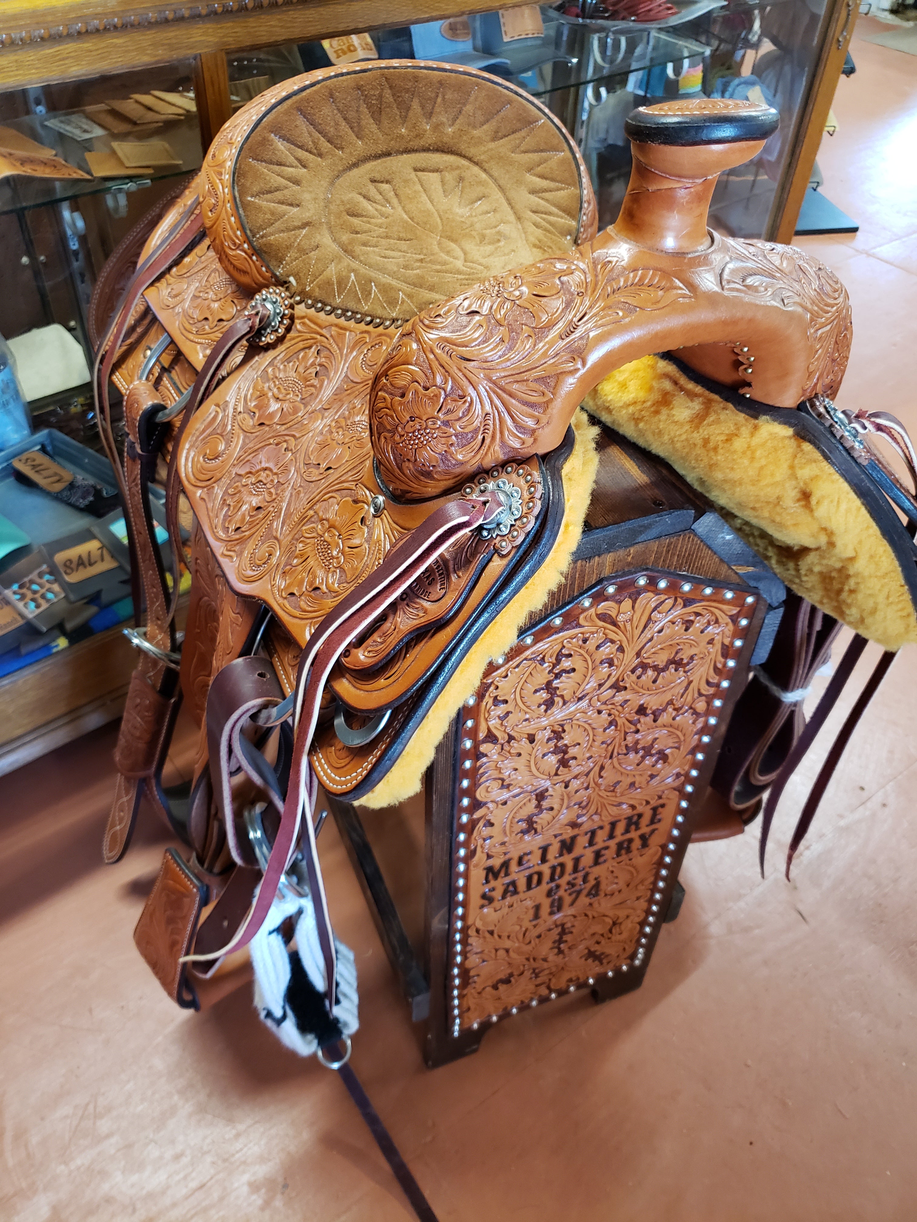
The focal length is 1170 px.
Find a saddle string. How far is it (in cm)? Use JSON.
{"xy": [312, 694], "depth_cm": 87.4}
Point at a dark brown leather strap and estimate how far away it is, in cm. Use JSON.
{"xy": [158, 636], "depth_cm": 129.6}
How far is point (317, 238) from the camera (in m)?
1.149
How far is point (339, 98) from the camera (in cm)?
118.7
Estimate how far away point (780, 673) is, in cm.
116.8
